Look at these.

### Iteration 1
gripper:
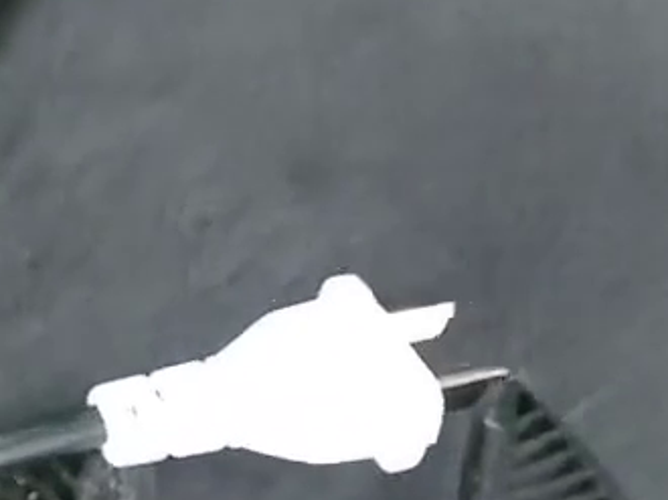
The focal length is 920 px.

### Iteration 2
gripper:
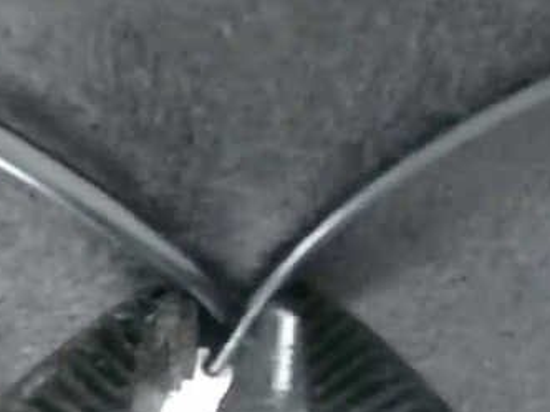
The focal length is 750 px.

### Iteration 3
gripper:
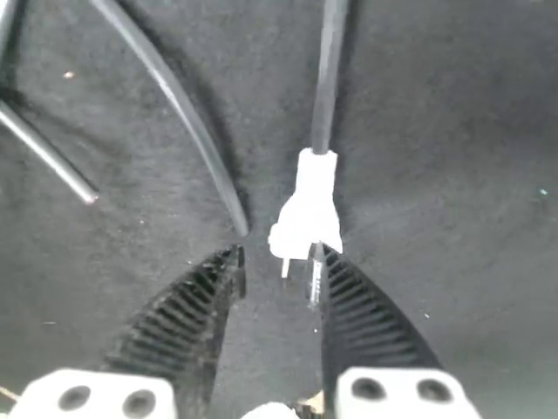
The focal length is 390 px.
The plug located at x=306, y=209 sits 12.7 cm from the camera.
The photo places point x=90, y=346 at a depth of 18.6 cm.
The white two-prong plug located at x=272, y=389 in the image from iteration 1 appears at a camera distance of 11.3 cm.
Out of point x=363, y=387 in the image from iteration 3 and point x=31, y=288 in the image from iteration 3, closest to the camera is point x=363, y=387 in the image from iteration 3.
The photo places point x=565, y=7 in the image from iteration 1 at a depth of 13.2 cm.
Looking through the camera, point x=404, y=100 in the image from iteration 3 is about 11.4 cm away.
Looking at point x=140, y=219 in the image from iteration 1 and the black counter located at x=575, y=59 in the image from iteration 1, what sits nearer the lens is point x=140, y=219 in the image from iteration 1.
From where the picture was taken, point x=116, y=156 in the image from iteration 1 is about 11.1 cm away.
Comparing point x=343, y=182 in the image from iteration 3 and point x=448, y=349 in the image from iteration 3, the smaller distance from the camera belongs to point x=343, y=182 in the image from iteration 3.
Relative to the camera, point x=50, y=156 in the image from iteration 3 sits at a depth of 11.8 cm.
